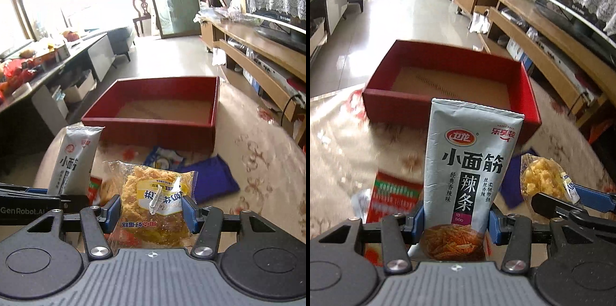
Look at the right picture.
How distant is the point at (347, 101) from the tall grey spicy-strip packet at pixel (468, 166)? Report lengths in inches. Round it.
About 12 inches.
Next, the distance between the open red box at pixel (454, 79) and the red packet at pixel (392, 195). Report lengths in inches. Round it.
About 11 inches.
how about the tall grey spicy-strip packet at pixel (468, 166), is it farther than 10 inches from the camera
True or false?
False.
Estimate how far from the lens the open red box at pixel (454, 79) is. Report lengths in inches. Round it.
About 16 inches.
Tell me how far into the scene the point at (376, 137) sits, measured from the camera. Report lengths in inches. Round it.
About 12 inches.
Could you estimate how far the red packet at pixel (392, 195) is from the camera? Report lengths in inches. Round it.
About 9 inches.
